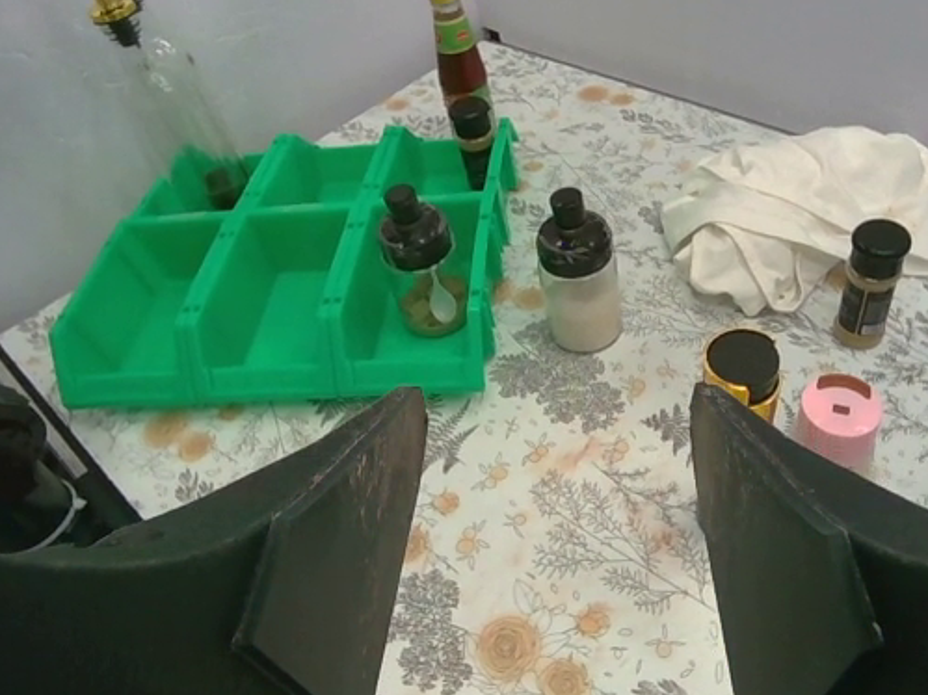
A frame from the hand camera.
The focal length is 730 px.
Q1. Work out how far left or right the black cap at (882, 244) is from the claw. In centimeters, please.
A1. 23.0cm to the right

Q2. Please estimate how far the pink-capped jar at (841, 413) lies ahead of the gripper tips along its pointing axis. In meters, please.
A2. 0.147m

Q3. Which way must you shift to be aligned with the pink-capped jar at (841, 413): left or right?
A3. Right

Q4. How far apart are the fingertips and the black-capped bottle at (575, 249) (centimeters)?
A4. 40.4cm

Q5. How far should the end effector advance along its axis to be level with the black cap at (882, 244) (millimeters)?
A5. 292mm

